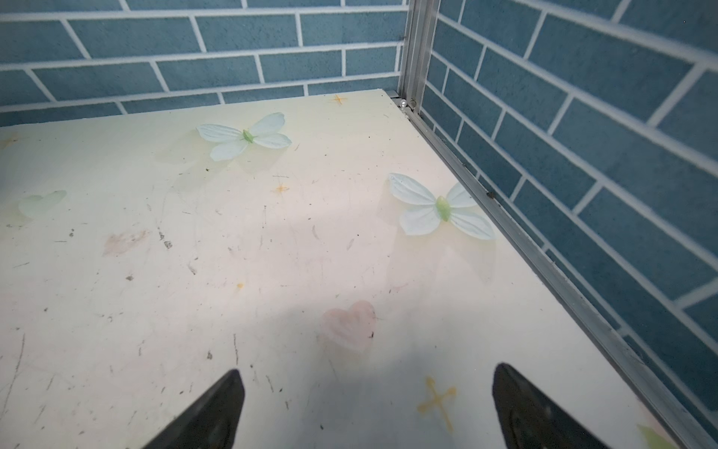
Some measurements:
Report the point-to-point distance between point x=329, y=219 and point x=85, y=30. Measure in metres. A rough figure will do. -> 0.35 m
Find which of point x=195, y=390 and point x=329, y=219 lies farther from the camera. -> Point x=329, y=219
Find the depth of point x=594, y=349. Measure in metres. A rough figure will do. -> 0.17 m
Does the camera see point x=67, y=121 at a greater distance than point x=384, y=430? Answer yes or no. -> Yes
